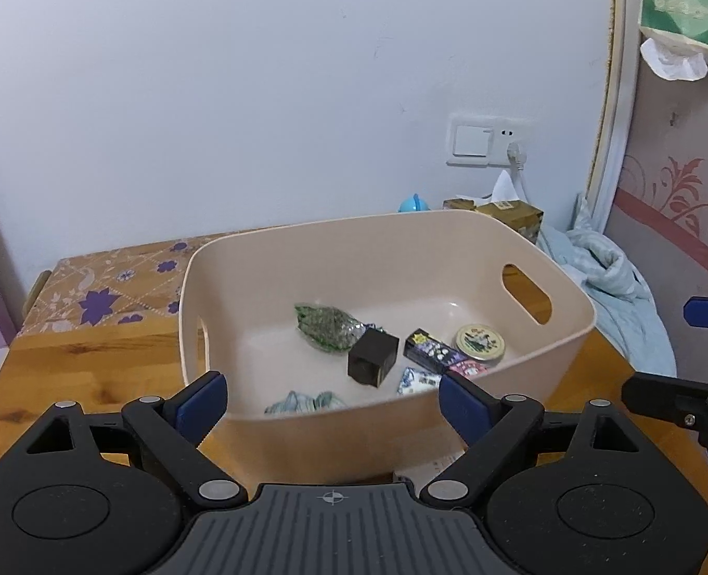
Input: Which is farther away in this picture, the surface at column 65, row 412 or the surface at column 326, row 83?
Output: The surface at column 326, row 83 sits farther back.
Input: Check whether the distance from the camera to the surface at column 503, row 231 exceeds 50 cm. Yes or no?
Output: no
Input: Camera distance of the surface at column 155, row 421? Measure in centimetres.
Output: The depth is 8.1 cm.
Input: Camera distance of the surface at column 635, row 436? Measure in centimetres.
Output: It's 6.9 cm away.
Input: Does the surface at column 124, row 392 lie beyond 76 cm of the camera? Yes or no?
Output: no
